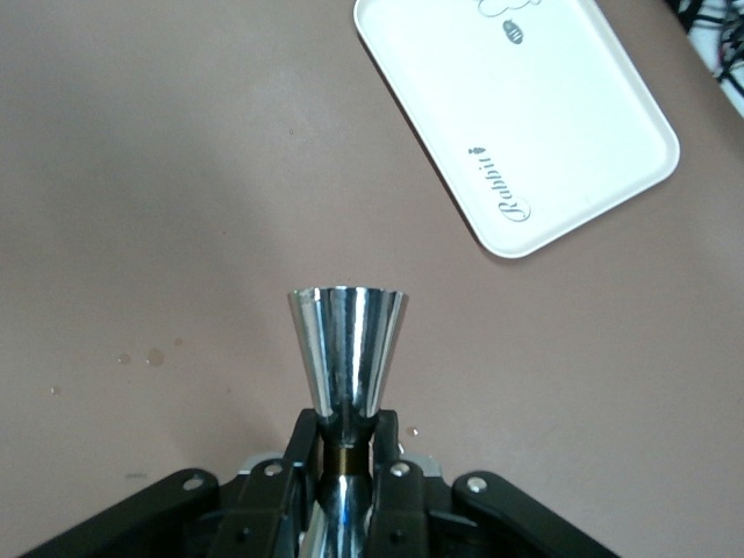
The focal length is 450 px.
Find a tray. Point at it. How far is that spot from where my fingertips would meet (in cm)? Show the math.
Where the fingertips would meet: at (347, 454), depth ≈ 16.4 cm
Tray: at (536, 116), depth ≈ 44.1 cm
Forward = object depth - fingertip depth = 44.1 - 16.4 = 27.7 cm
Right of the fingertips ≈ 16.9 cm
Down from the fingertips ≈ -22.7 cm
Straight-line distance = √(forward² + right² + down²) = √(27.7² + 16.9² + (-22.7)²) = 39.6 cm
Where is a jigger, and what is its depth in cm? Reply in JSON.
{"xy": [344, 324], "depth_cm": 14.0}
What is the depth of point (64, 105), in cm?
43.7
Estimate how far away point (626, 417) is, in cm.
41.9
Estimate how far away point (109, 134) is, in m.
0.435
